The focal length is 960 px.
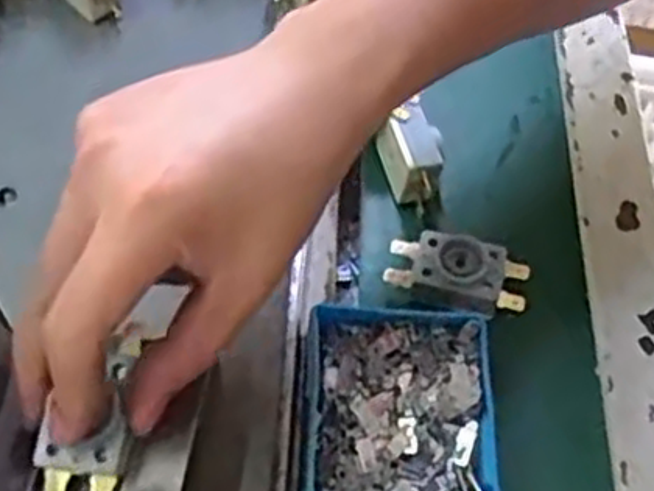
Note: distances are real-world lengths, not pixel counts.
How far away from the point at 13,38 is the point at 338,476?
0.252 m

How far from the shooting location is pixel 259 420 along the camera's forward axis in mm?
360

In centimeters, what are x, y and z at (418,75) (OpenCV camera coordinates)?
(3.1, -5.9, 32.9)

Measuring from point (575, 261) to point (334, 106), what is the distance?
0.170m

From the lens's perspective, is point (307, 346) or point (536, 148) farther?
point (536, 148)

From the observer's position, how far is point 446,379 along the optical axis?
377mm

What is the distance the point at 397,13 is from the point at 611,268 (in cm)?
17.1

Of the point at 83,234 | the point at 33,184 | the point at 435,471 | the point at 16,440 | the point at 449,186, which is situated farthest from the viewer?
the point at 449,186

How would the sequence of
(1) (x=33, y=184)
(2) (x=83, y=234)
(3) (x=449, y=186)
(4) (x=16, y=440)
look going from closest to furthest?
(2) (x=83, y=234) → (4) (x=16, y=440) → (1) (x=33, y=184) → (3) (x=449, y=186)

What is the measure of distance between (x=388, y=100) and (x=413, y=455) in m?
0.136

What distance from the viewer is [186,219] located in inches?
10.98

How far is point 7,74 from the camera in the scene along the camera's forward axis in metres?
0.440

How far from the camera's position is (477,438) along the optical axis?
359mm

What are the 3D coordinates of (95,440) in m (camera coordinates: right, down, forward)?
(-0.071, 0.060, 0.307)

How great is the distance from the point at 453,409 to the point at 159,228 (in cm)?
15.2

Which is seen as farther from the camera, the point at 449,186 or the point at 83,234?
the point at 449,186

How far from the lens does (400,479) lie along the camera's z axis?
36.2 centimetres

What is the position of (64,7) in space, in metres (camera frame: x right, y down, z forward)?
(-0.127, -0.115, 0.464)

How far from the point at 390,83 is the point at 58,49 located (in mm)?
201

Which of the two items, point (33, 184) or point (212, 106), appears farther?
point (33, 184)

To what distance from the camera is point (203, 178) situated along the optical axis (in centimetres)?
28.1

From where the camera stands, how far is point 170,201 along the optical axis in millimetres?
275

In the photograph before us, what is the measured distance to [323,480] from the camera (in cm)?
35.8
